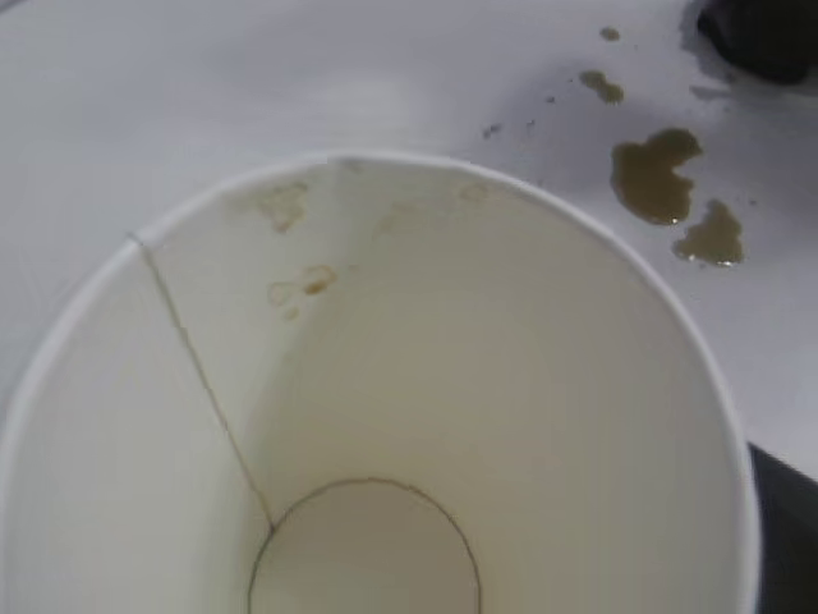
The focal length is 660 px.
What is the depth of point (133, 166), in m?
0.24
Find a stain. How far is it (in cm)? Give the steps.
Location: (646, 184)
Edges: (613, 164), (693, 182)
Size in the image = √((693 − 613)² + (182 − 164)²) = 82 px
Physical size ≈ 3.1 cm
Depth = focal length × physical size / size in the image = 660 × 3.1 / 82 = 25.0 cm
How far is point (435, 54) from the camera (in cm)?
28.5
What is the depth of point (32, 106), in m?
0.26
